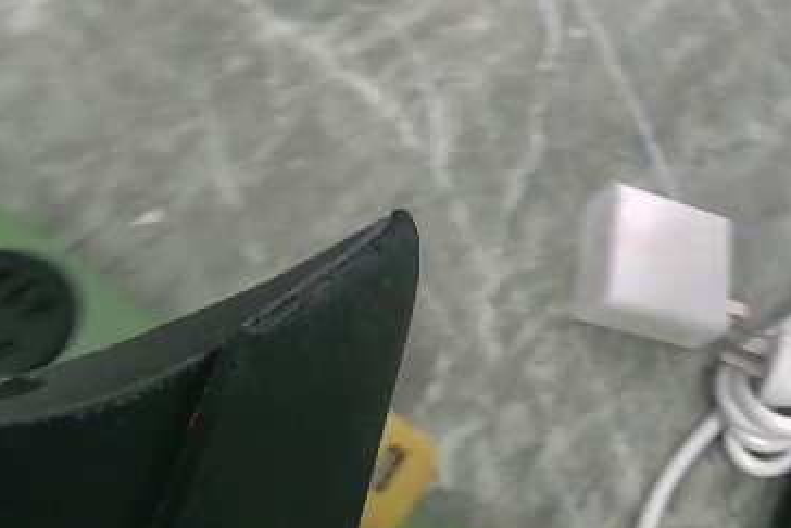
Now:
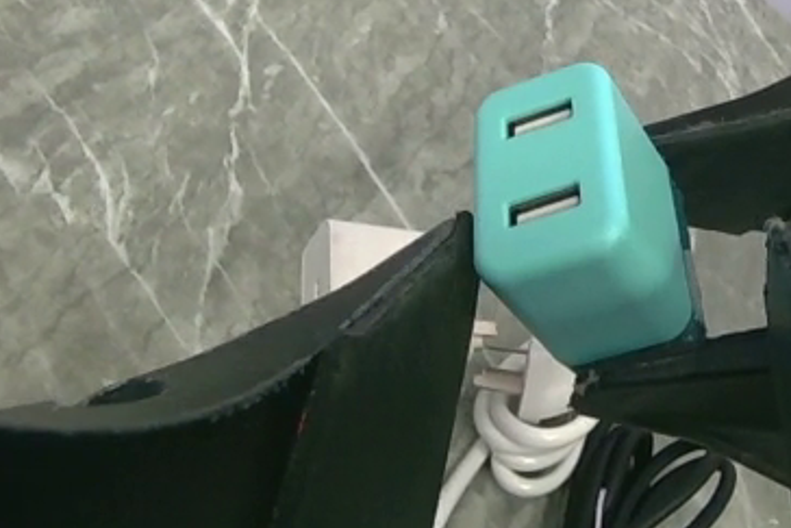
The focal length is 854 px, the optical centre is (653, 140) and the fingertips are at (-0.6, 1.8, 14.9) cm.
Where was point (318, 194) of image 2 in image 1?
[603, 155]
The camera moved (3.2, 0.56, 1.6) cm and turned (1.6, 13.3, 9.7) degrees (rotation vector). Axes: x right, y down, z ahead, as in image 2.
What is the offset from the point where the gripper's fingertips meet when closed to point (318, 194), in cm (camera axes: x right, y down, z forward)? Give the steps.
Same point in image 1: (603, 155)
Lens distortion: small
With the camera's turn undone = (603, 155) rotated by (-1.6, -13.3, -9.7) degrees = (404, 206)
Disparity in x = 404 − 318 = 86 px
Pixels from centre = 404 − 653 = -249 px
Depth = (focal length × move right − pixels from centre × move ahead) ÷ disparity = (854 × 3.2 − (-249) × 1.6) ÷ 86 = (2732.8 − (-398.4)) ÷ 86 = 3131.2 ÷ 86 = 36.4 cm
Right of the camera = (x − centre x) × depth ÷ focal length = (318 − 653) × 36.4 ÷ 854 = -14.3 cm
Down from the camera = (y − centre y) × depth ÷ focal length = (194 − 140) × 36.4 ÷ 854 = 2.3 cm
Offset = (right, down, depth) − fingertips = (-14.3, 2.3, 36.4) − (-0.6, 1.8, 14.9) = (-13.7, 0.5, 21.5) cm
If I closed now, would that point be between the fingertips? no
